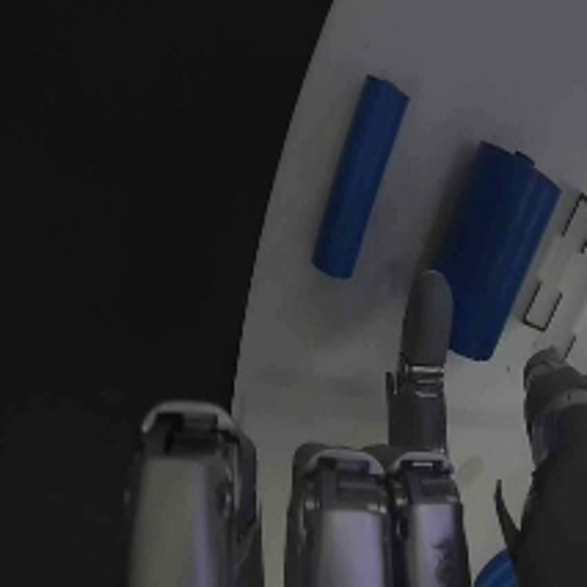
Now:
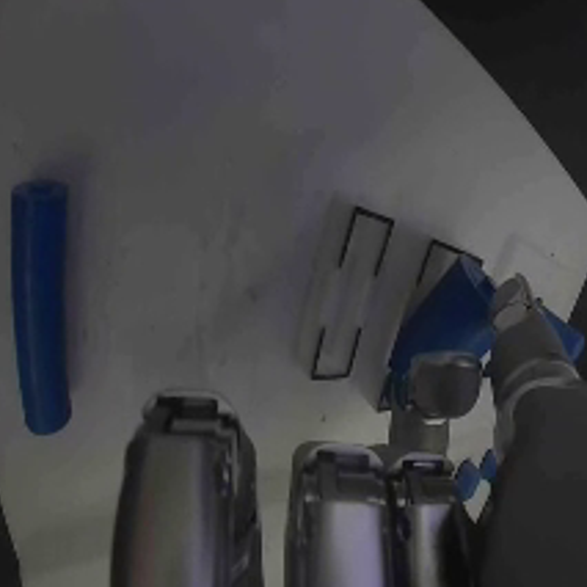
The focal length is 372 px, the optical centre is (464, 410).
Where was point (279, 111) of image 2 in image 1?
[537, 104]
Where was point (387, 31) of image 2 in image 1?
out of view
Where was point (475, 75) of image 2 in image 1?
out of view
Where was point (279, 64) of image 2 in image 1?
[541, 70]
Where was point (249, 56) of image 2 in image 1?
[524, 57]
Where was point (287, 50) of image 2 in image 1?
[547, 62]
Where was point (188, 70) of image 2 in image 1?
[486, 50]
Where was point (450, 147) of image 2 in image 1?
out of view
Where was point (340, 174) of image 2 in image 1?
[566, 166]
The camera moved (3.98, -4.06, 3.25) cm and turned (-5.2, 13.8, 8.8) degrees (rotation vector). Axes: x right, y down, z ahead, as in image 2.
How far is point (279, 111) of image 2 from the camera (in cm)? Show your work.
Match in image 1: (537, 104)
Lens distortion: too large to triangulate
Depth by eye ≈ 9.4 cm
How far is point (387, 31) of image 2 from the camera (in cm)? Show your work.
Match in image 1: out of view, so can't triangulate
Depth by eye ≈ 10.6 cm
